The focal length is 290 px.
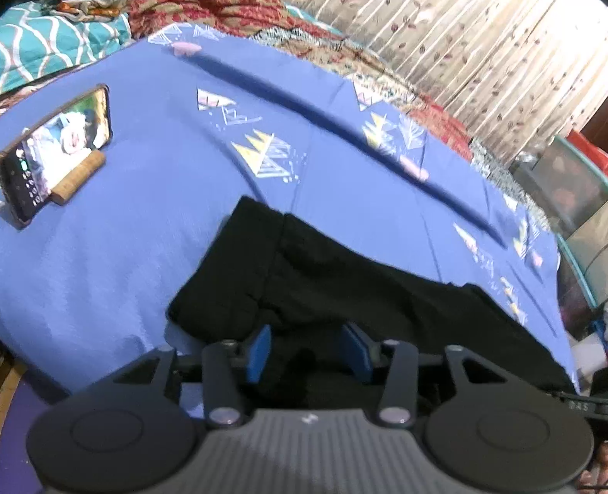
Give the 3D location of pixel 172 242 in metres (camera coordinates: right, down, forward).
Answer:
(-0.114, -0.005, 0.232)

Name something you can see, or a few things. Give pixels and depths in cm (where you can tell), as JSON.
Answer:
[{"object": "small cork stand", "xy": [80, 178], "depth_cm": 21.9}, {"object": "blue printed bedsheet", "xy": [148, 236], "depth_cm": 22.3}, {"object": "teal pillow", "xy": [51, 43]}, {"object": "phone", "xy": [55, 155]}]

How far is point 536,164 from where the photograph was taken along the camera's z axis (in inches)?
44.52

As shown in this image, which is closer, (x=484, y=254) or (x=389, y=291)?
(x=389, y=291)

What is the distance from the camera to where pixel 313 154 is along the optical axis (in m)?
0.47

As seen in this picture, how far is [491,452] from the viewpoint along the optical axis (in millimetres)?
38

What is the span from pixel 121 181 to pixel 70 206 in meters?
0.06

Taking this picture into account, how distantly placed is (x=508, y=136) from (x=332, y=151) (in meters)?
1.32

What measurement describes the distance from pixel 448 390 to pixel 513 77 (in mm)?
1603

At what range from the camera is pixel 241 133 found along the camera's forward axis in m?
0.40

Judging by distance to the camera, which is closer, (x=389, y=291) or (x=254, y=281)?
(x=254, y=281)

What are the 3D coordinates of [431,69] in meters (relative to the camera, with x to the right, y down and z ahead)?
(0.613, -0.875, 1.101)

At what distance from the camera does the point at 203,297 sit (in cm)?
18.5

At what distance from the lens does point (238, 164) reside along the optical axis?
1.091ft

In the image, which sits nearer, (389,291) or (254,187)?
(389,291)

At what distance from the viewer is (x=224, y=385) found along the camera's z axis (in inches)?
2.73

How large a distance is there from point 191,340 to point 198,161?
0.22 m

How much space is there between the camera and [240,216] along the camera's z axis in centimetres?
24.1
